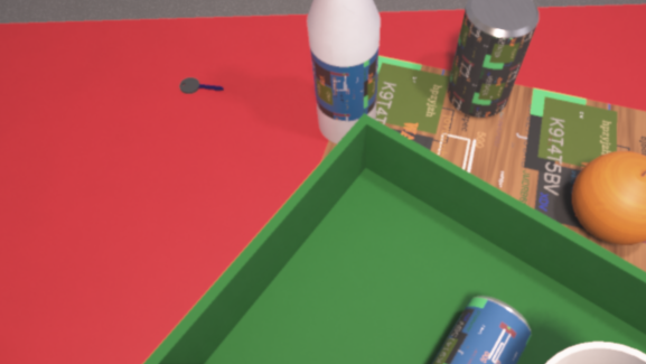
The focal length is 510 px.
- Tell me the distance between the key seen at <195, 85> and the bottle seen at <343, 24>. Use a full sentence.
- A string stretched from the key seen at <195, 85> to the bottle seen at <343, 24> would measure 237mm.
- Farther one, the bottle seen at <343, 24> or the key seen at <195, 85>? Use a full sentence.
- Between the bottle seen at <343, 24> and the key seen at <195, 85>, the greater distance from the camera belongs to the key.
- Along the viewing direction, how far away is the can seen at <490, 49>? Use a full sentence.
- The can seen at <490, 49> is at a depth of 445mm.
- Compared with the surface at <484, 109>, is the surface at <485, 22> closer to the camera? True or false?
- True.
- For my depth test, please say which of the surface at <222, 15> and the surface at <16, 282> is the farther object. Use a full sentence.
- Of the surface at <222, 15> and the surface at <16, 282>, the more remote from the camera is the surface at <222, 15>.
- distance the surface at <222, 15> and the can seen at <490, 49>
Use a full sentence.
- A straight line from the surface at <222, 15> to the can seen at <490, 49> would be 1543mm long.
- Which of these is closer to the viewer: the surface at <363, 319> or the surface at <190, 324>? Use a full sentence.
- Of the surface at <363, 319> and the surface at <190, 324>, the one in front from the camera's view is the surface at <190, 324>.
